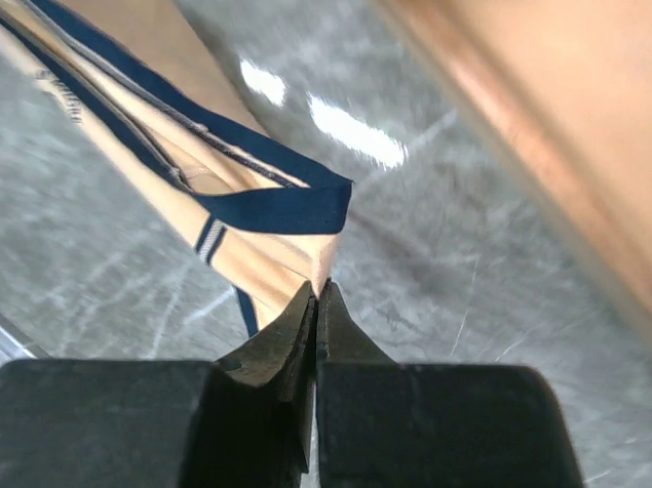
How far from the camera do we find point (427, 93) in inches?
10.35

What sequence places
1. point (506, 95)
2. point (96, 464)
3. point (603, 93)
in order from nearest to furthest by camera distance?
1. point (96, 464)
2. point (506, 95)
3. point (603, 93)

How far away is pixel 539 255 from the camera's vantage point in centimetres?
24.8

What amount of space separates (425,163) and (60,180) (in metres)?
0.31

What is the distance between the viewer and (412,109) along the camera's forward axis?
266mm

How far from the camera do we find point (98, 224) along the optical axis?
0.34 meters

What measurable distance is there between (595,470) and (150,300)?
33.2 cm

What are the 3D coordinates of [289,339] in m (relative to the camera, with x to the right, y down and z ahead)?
(-0.008, 0.022, 0.091)

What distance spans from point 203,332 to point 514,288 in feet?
0.74

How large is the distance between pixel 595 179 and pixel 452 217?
0.277 feet

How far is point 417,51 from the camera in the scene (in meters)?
0.26

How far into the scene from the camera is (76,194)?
0.34 meters

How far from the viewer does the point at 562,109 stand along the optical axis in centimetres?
23.6

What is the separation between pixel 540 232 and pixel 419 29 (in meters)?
0.14

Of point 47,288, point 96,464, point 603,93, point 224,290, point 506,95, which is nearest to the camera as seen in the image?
point 96,464

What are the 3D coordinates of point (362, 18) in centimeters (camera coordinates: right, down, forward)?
(2.5, -15.4, 27.2)

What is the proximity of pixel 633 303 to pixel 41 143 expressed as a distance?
448mm

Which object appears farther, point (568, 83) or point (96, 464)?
point (568, 83)

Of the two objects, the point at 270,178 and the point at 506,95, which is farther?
the point at 506,95

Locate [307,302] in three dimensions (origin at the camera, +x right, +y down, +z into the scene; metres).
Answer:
(-0.005, 0.017, 0.119)

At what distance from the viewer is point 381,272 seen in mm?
275

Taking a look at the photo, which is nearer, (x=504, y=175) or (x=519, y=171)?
(x=519, y=171)

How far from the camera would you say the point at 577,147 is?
0.770 ft
